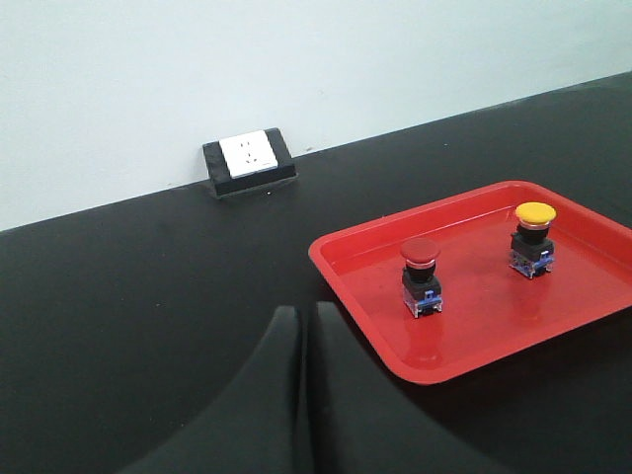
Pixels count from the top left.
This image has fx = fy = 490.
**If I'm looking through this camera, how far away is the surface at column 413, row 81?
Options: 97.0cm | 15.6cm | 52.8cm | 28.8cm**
97.0cm

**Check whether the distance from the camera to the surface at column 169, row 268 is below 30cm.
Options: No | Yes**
No

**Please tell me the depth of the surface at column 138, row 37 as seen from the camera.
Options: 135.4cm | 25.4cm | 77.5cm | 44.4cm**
77.5cm

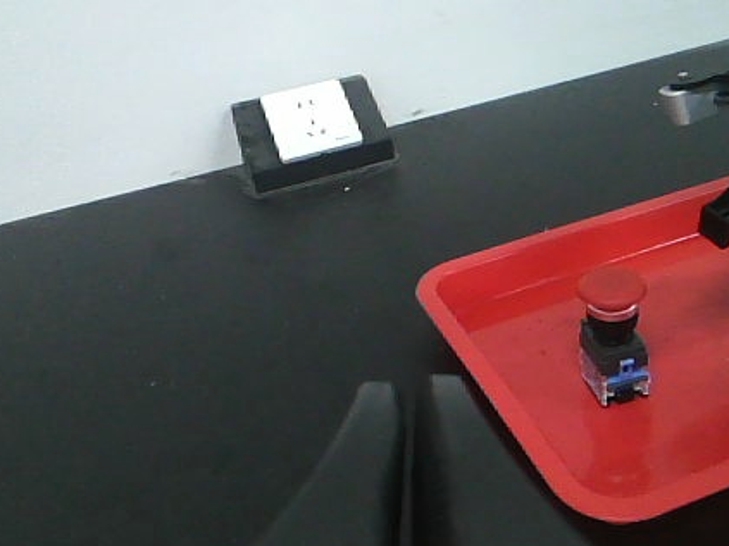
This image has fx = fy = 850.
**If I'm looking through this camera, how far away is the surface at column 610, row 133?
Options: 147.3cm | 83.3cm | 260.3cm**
83.3cm

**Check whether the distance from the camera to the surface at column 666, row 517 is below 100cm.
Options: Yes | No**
Yes

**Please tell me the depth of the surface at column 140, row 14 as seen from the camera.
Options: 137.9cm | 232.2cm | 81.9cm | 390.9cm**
81.9cm

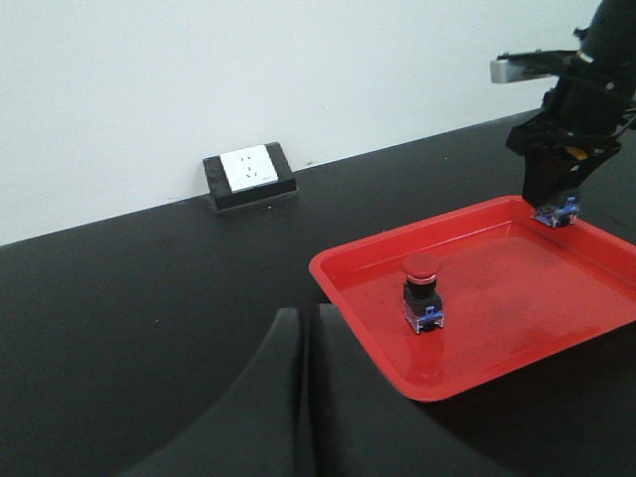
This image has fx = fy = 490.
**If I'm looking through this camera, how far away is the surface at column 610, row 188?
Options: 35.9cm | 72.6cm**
72.6cm

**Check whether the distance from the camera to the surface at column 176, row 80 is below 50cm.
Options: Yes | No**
No

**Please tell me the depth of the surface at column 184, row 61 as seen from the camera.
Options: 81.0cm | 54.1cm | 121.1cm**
81.0cm

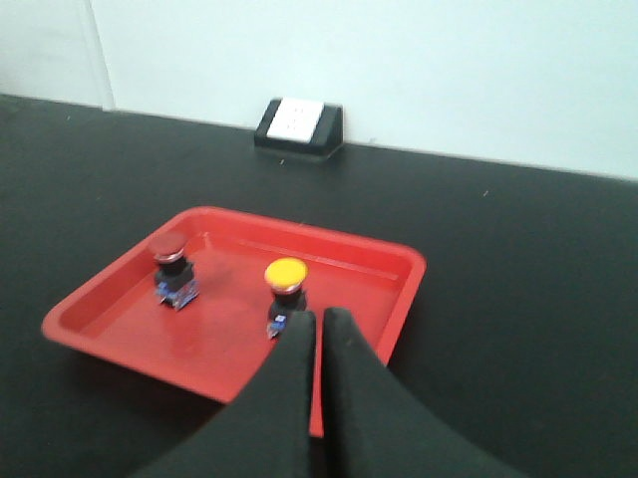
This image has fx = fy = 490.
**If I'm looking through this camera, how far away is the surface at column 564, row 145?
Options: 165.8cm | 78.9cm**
78.9cm

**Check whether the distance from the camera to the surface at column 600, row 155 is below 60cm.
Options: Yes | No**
No

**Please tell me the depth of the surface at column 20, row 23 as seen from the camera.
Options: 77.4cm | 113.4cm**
113.4cm

